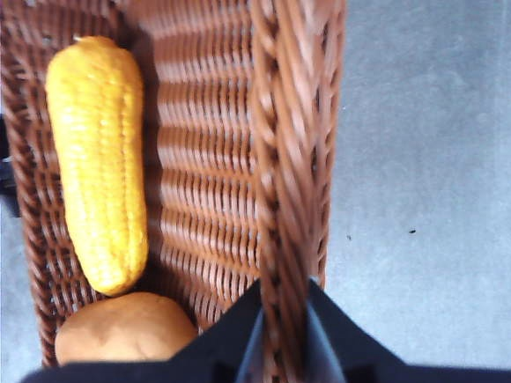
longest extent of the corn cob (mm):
130
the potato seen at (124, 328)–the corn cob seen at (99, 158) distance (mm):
83
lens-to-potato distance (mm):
192
